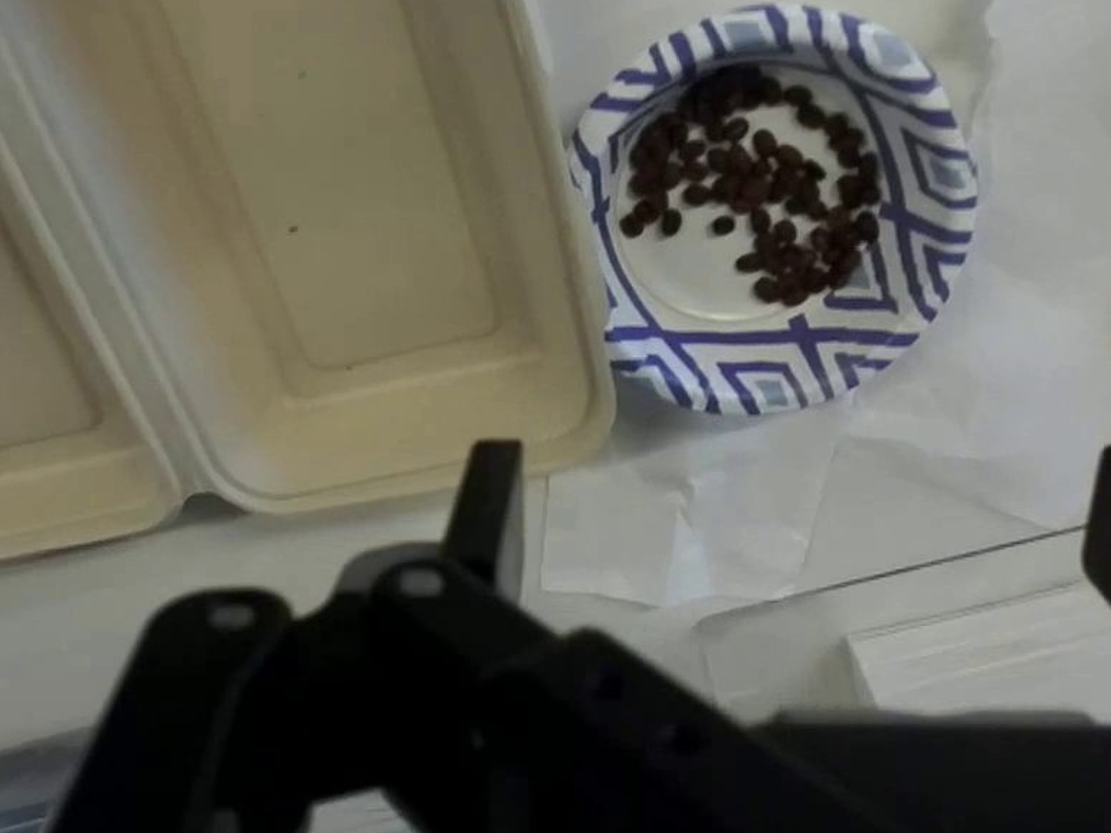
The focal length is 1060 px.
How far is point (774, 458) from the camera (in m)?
0.452
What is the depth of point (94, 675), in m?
0.475
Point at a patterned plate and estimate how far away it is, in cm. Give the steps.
Location: (734, 354)
Endpoints: (740, 10), (822, 400)
Span in pixels = sqrt((822 - 740)**2 + (400 - 10)**2) = 399 px
Real span ~ 14.7 cm
Distance from the camera = focal length * real span / span in pixels = 1060 * 14.7 / 399 = 39.1 cm
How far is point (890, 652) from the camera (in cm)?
48.6
